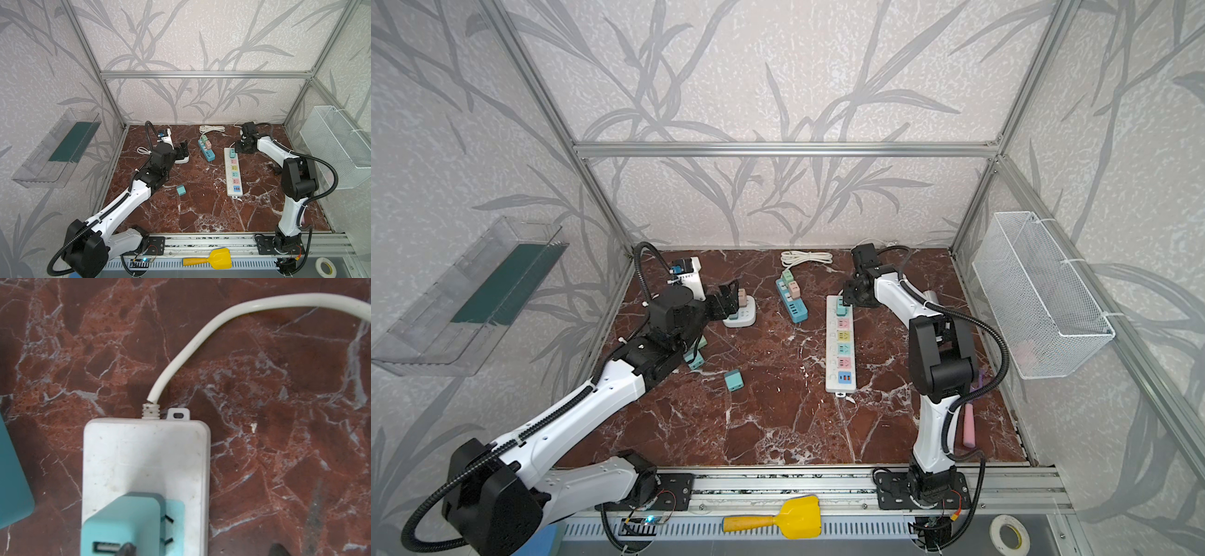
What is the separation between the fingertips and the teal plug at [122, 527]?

About 3.3 centimeters from the teal plug at [122, 527].

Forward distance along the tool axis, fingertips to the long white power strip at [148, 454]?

5.9 centimeters ahead.

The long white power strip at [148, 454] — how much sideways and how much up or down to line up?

I'd say 2.9 centimeters left and 0.4 centimeters up.

